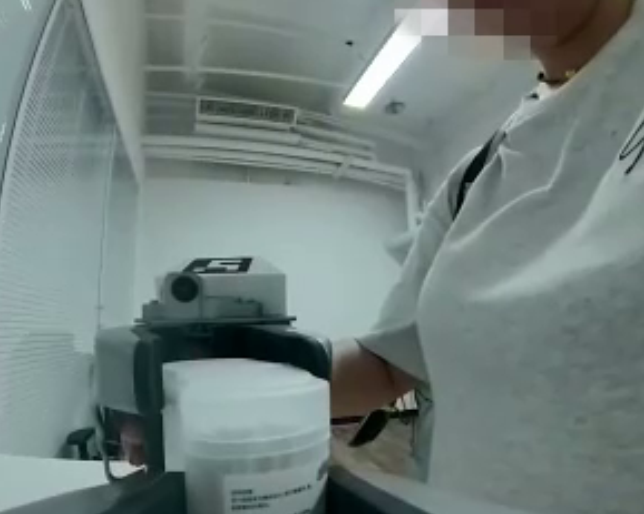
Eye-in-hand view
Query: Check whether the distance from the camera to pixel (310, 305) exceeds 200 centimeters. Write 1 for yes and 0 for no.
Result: 1
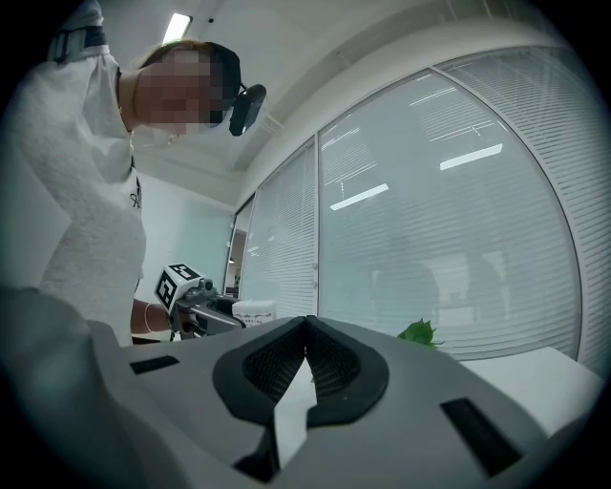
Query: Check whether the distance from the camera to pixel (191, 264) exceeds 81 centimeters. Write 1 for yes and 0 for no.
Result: 1
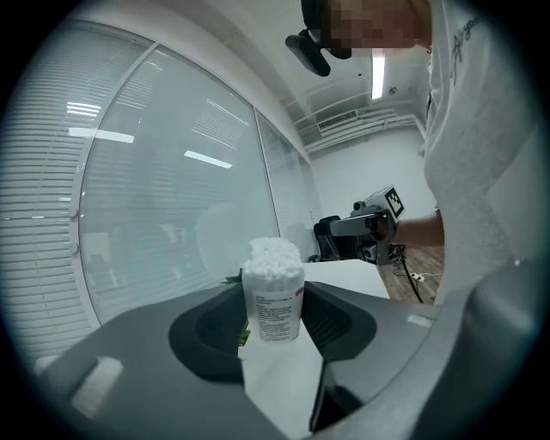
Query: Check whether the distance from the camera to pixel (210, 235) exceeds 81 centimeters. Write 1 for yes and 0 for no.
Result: 0
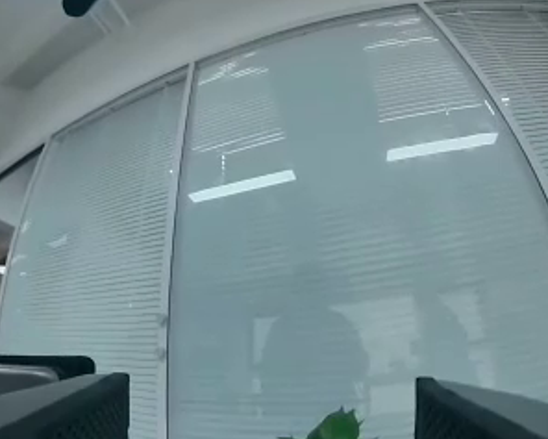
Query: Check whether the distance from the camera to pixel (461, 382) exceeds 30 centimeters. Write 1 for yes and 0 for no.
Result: 1
